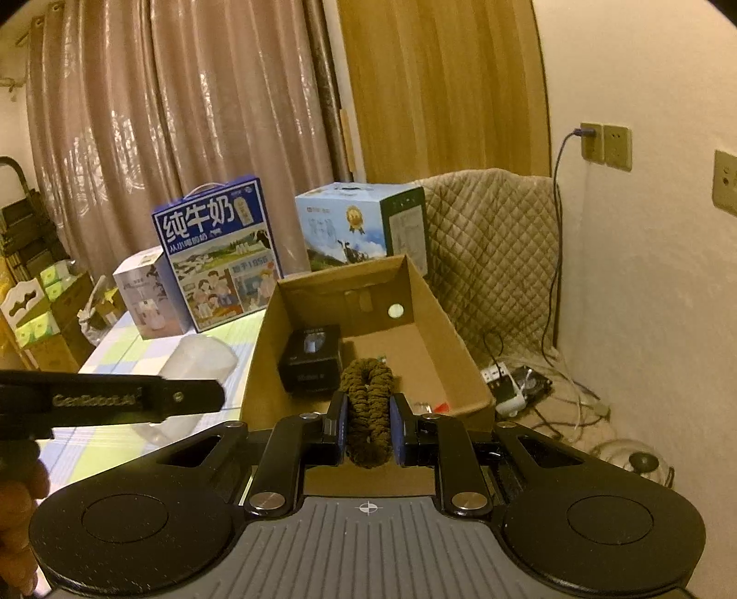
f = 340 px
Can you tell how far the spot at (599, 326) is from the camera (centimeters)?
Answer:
71.1 cm
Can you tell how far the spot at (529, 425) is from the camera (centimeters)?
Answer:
72.8 cm
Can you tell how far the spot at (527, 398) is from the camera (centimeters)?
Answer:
76.5 cm
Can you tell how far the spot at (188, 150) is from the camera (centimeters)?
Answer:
136.2 cm
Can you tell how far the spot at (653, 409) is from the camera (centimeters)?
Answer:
52.7 cm
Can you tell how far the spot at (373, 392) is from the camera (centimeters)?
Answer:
14.0 cm
